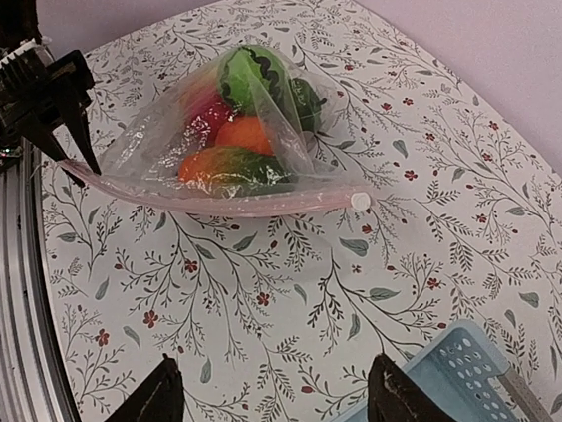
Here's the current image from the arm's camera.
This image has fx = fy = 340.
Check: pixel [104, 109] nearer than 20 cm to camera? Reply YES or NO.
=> NO
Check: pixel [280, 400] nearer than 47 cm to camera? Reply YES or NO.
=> YES
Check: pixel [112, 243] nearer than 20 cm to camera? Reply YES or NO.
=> NO
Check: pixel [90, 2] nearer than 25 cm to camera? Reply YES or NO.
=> NO
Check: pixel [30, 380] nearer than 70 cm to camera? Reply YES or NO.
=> YES
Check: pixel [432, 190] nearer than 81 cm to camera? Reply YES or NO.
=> YES
